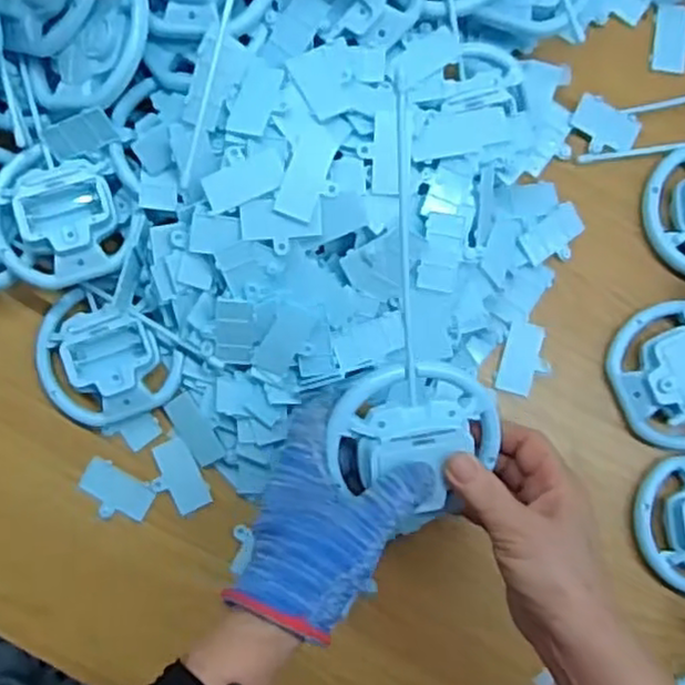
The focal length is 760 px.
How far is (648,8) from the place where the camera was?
2.067 feet

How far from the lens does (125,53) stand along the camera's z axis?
495 mm

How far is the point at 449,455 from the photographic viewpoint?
1.409 ft

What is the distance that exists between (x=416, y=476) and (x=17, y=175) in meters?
0.34

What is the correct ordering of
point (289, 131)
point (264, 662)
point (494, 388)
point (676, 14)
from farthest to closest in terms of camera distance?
point (676, 14)
point (494, 388)
point (289, 131)
point (264, 662)

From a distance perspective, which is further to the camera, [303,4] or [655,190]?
[655,190]

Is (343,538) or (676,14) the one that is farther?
(676,14)

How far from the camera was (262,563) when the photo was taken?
401mm

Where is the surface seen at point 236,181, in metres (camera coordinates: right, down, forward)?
(-0.070, -0.105, 0.499)

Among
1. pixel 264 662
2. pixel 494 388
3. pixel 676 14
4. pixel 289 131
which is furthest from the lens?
pixel 676 14

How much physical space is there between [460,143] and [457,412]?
20.4cm

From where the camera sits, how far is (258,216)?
50.0cm

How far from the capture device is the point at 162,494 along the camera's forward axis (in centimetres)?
53.7

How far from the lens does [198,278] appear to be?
0.51 meters

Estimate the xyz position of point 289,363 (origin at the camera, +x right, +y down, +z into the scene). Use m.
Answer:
(-0.038, 0.015, 0.529)

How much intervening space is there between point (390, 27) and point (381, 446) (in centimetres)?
29.2

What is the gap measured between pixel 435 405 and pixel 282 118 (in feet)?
0.70

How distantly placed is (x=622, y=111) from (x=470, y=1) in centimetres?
14.4

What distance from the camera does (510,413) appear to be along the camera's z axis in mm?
573

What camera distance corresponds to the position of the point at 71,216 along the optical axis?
1.652 feet

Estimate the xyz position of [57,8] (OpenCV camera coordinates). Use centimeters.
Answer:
(-19.2, -22.3, 50.7)

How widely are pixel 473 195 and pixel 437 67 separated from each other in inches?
3.53

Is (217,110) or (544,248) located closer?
(217,110)
